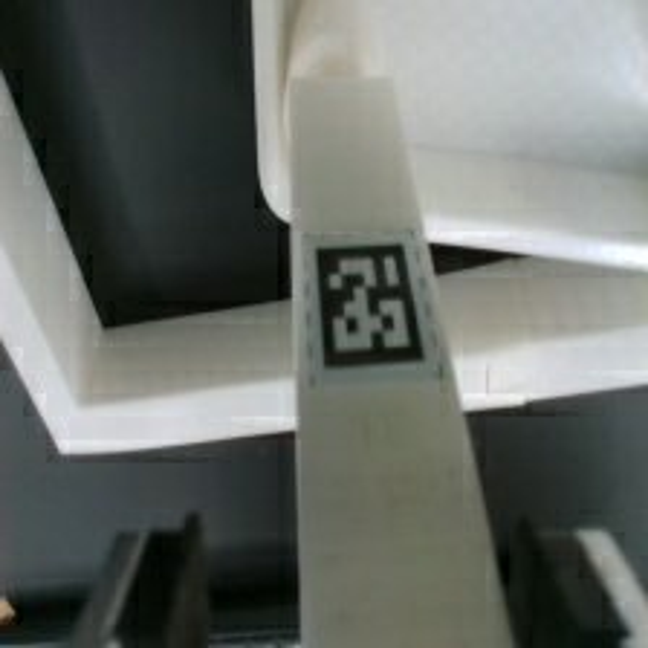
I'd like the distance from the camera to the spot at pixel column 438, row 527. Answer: About 75 mm.
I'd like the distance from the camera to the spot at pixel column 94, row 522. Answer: About 315 mm.
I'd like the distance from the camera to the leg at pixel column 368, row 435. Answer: About 83 mm.
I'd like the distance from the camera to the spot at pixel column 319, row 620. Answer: About 69 mm.
